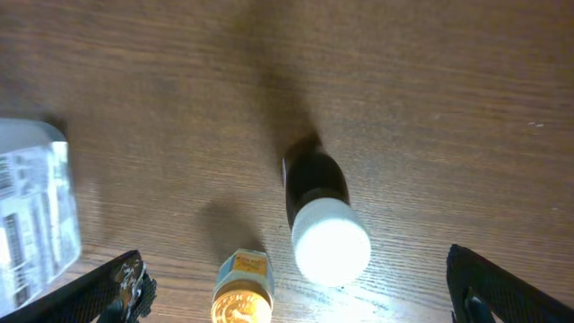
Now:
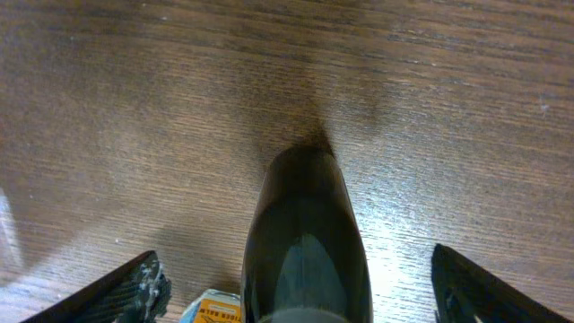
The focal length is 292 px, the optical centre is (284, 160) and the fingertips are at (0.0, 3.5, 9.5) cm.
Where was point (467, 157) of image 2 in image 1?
[400, 146]
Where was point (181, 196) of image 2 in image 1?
[224, 179]
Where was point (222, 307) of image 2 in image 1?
[251, 257]
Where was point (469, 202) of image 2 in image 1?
[405, 175]
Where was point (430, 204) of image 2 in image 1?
[382, 177]
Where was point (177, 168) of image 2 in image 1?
[222, 159]
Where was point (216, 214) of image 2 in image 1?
[247, 191]
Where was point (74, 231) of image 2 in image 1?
[144, 208]
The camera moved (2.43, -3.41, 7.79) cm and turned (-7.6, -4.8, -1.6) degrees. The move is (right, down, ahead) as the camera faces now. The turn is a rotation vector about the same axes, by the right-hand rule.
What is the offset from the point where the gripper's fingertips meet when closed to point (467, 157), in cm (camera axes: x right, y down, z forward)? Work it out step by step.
Same point in image 1: (400, 146)
Lens distortion: small
Without the rotation = (400, 146) rotated by (7.6, 4.8, 1.6) degrees = (432, 109)
Disparity in y = 109 - 157 = -48 px
Pixels from centre = 109 - 160 = -51 px
Depth = (focal length * move down - pixels from centre * move ahead) / disparity = (292 * (-3.41) - (-51) * 7.79) / (-48) = (-995.72 - (-397.29)) / (-48) = -598.43 / (-48) = 12.5 cm
Right of the camera = (x - centre x) * depth / focal length = (467 - 284) * 12.5 / 292 = 7.8 cm
Down from the camera = (y - centre y) * depth / focal length = (157 - 160) * 12.5 / 292 = -0.1 cm
Offset = (right, down, depth) - fingertips = (7.8, -0.1, 12.5) - (0.0, 3.5, 9.5) = (7.8, -3.6, 3.0) cm
If I closed now, would that point be between the fingertips? no
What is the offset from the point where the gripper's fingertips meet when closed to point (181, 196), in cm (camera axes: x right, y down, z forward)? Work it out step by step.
Same point in image 1: (224, 179)
Lens distortion: small
Without the rotation = (224, 179) rotated by (7.6, 4.8, 1.6) degrees = (249, 139)
Disparity in x = 249 - 181 = 68 px
Pixels from centre = 249 - 284 = -35 px
Depth = (focal length * move right - pixels from centre * move ahead) / disparity = (292 * 2.43 - (-35) * 7.79) / 68 = (709.56 - (-272.65)) / 68 = 982.21 / 68 = 14.4 cm
Right of the camera = (x - centre x) * depth / focal length = (181 - 284) * 14.4 / 292 = -5.1 cm
Down from the camera = (y - centre y) * depth / focal length = (196 - 160) * 14.4 / 292 = 1.8 cm
Offset = (right, down, depth) - fingertips = (-5.1, 1.8, 14.4) - (0.0, 3.5, 9.5) = (-5.1, -1.7, 4.9) cm
If I closed now, would that point be between the fingertips? no
